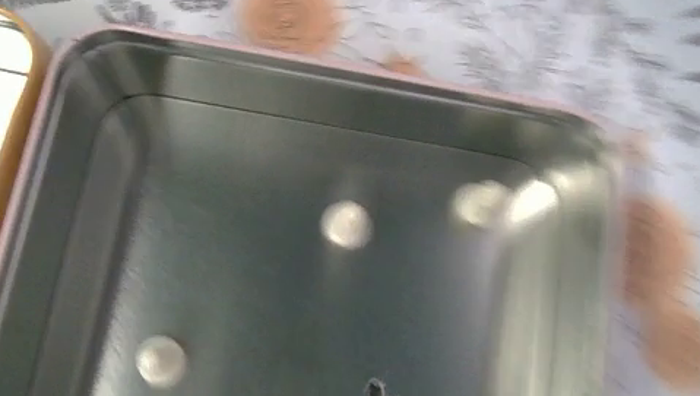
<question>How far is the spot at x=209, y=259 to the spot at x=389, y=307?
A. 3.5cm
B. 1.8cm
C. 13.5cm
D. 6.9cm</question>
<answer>D.</answer>
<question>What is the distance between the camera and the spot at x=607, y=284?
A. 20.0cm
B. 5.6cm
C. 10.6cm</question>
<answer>A.</answer>
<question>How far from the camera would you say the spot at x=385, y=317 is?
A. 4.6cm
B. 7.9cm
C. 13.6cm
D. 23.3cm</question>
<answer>D.</answer>
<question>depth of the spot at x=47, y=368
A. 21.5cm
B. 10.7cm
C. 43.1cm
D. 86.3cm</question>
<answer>A.</answer>
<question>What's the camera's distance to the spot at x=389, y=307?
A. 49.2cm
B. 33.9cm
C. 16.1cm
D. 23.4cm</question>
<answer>D.</answer>
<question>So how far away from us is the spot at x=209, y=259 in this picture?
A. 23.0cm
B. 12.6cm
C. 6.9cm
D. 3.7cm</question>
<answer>A.</answer>
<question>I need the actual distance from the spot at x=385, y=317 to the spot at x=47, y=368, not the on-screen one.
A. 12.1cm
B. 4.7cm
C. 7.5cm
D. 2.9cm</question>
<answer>A.</answer>
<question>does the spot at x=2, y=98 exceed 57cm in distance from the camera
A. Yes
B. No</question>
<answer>B.</answer>
